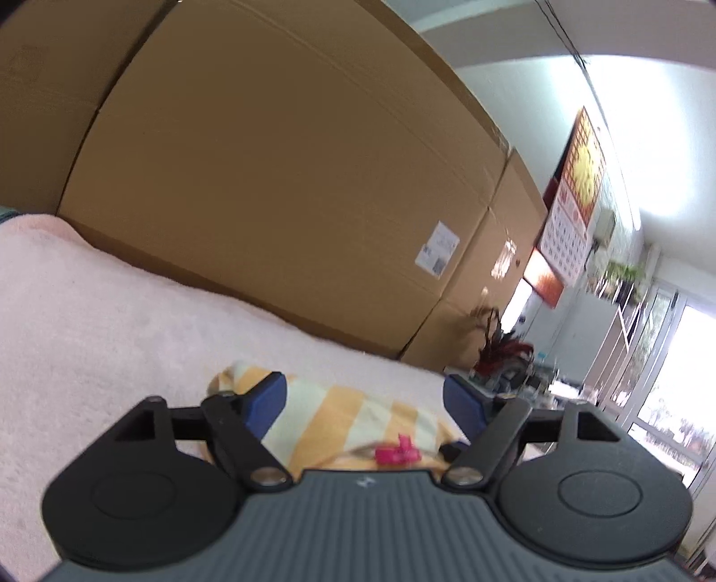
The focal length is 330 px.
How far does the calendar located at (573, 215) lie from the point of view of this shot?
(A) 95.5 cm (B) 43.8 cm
A
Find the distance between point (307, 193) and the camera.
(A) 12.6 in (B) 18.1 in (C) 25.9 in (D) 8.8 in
B
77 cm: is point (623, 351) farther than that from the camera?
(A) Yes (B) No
A
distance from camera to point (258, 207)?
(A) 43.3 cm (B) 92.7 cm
A
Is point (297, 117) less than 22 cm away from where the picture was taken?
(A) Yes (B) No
B
